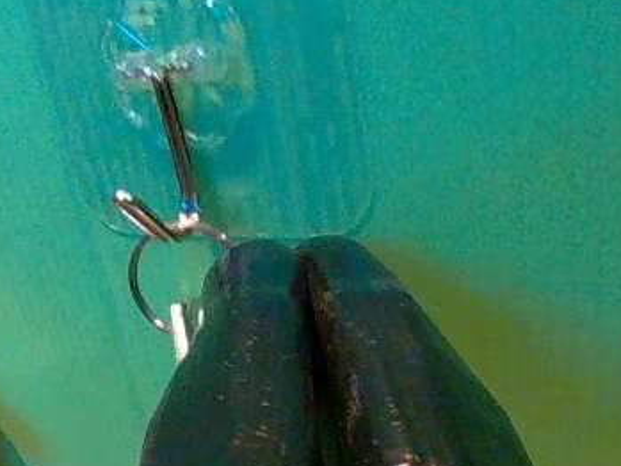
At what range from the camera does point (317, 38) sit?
0.099 metres

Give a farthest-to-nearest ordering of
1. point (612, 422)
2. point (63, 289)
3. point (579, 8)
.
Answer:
point (63, 289) → point (612, 422) → point (579, 8)

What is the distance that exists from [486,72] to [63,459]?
12.8cm

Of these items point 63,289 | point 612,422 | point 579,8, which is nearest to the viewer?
point 579,8

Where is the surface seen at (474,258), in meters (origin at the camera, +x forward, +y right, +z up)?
(0.104, 0.023, -0.004)

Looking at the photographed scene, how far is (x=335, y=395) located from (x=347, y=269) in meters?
0.025

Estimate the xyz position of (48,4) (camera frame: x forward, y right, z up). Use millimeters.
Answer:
(112, -42, 37)

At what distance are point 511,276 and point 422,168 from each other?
0.064 feet

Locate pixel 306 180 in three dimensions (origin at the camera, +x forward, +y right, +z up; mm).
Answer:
(109, -1, 8)

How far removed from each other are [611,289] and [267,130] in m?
0.052

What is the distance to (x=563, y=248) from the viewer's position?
0.326 feet

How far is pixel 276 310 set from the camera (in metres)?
0.080

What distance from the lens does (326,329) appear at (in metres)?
0.081

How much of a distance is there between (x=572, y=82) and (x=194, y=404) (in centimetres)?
5.9

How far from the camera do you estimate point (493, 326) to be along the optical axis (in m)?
0.108

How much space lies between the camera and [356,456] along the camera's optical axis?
6.5 centimetres

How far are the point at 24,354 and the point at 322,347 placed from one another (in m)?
0.096

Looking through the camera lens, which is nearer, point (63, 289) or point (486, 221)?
point (486, 221)

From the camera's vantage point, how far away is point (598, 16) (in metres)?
0.086

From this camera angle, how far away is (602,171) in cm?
9.3

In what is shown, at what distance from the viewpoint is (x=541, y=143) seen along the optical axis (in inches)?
3.72

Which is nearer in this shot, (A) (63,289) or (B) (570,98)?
(B) (570,98)
